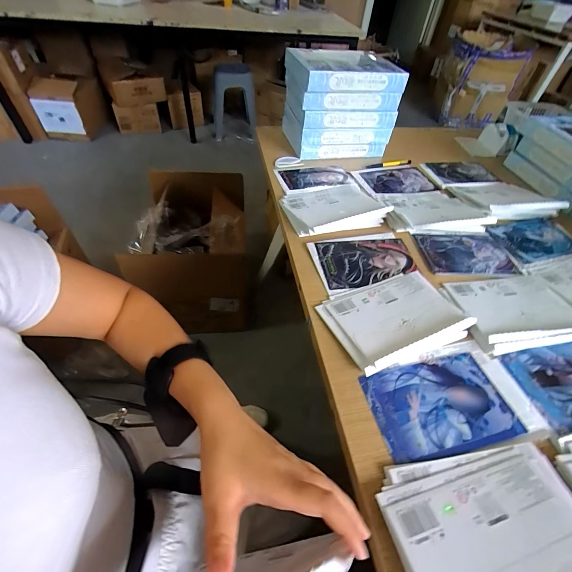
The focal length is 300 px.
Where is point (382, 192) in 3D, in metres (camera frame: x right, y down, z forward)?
(0.224, -0.216, 0.694)

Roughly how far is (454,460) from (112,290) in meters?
0.413

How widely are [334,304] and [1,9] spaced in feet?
8.860

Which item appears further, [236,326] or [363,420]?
[236,326]

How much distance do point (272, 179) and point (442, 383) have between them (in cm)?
53.4

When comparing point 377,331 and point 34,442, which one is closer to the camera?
point 34,442

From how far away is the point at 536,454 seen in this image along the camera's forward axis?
331 mm

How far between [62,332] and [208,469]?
203 mm

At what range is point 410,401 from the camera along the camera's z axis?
0.366 m

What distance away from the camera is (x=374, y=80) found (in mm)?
670

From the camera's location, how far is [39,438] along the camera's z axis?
0.564 feet

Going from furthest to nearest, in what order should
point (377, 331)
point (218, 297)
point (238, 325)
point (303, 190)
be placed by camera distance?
point (238, 325) → point (218, 297) → point (303, 190) → point (377, 331)

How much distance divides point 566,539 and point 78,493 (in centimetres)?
39.9

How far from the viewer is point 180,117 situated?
2.438 meters

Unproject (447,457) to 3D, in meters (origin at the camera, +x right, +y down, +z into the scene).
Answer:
(0.176, 0.186, 0.324)

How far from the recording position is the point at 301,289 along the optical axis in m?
0.480

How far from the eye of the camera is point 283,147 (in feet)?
2.682

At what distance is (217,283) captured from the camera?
1.042 metres

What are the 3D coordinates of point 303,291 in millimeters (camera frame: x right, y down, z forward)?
(28, 8, 475)

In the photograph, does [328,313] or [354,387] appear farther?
[328,313]

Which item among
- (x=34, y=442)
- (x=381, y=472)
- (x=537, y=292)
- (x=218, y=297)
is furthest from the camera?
(x=218, y=297)

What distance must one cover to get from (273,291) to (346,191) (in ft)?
2.355

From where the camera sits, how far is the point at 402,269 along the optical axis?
52.1cm
